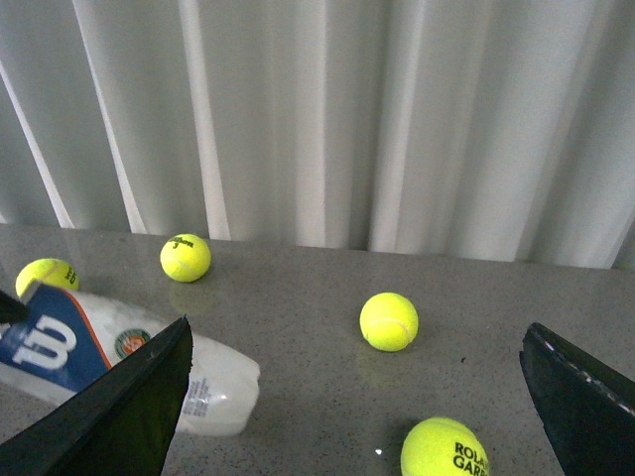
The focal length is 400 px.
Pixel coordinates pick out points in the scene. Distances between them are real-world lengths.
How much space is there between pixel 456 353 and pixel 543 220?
325mm

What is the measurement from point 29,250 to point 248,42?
0.492 metres

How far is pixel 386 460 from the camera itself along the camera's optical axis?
35.2cm

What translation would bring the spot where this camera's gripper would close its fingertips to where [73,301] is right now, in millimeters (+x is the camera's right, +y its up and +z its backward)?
(-156, -14, -138)

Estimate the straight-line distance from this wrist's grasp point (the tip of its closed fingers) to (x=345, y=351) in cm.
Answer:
38.0

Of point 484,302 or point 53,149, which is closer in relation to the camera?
point 484,302

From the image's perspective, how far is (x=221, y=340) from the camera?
47.9 centimetres

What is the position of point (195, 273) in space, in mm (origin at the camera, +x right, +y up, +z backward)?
(-173, -43, -559)

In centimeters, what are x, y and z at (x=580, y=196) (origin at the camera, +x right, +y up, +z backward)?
(40.9, 7.2, -60.9)

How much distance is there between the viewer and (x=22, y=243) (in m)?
0.666

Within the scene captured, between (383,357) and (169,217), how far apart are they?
0.450 metres

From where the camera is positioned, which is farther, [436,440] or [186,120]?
[186,120]

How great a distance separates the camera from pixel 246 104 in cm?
57.2

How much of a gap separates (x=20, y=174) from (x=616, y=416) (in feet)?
2.743

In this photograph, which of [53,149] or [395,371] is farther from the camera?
[53,149]

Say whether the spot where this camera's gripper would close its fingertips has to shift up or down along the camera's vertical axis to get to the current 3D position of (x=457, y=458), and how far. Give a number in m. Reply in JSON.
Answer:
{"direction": "down", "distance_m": 0.135}

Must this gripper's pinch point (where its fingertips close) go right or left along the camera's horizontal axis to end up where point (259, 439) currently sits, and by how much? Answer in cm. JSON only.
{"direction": "left", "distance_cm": 6.2}

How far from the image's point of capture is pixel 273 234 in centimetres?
69.7

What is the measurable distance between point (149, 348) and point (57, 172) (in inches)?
27.23

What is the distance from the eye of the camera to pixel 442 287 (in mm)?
582

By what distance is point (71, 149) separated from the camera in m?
0.638

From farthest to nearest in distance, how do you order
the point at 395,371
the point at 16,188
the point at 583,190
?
1. the point at 16,188
2. the point at 583,190
3. the point at 395,371

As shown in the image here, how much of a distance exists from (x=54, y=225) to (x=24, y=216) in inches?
2.30

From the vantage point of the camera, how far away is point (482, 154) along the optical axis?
583 mm

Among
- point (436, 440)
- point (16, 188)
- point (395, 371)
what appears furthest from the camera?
point (16, 188)

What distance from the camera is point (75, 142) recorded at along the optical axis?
2.080 ft

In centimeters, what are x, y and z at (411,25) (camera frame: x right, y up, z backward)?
(11.6, 27.0, -48.7)
